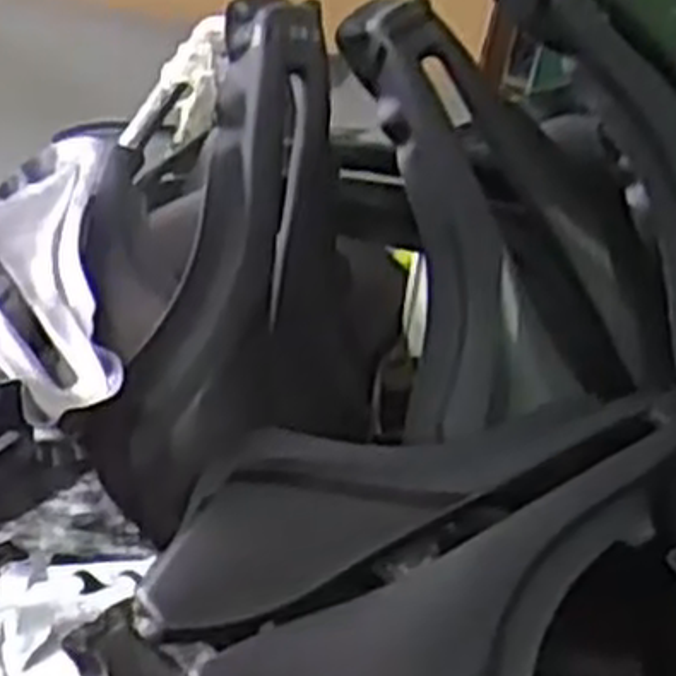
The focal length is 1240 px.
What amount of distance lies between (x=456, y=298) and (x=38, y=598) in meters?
0.20

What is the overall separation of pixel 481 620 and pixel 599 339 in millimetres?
139

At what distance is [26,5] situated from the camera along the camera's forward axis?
0.93 m

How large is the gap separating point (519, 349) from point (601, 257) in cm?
5.1

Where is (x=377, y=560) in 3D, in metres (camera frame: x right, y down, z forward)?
(0.014, 0.081, 0.452)

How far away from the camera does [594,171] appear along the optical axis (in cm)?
55.6

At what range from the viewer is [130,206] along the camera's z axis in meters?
0.62

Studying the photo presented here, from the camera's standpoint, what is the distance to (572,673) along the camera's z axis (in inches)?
21.07

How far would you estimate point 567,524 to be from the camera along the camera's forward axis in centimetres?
46.5

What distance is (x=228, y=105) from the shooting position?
482mm

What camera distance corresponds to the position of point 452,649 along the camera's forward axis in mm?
430

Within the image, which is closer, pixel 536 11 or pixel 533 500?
pixel 533 500

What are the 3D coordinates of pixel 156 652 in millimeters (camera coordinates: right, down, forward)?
(-63, 109, 419)

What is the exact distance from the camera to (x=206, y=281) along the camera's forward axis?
1.606ft

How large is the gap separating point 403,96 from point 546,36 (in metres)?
0.07

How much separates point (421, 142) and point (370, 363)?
0.12m

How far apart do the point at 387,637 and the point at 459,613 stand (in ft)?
0.09

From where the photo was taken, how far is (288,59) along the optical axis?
47.6 cm

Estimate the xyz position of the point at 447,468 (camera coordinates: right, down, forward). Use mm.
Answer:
(43, 51, 490)
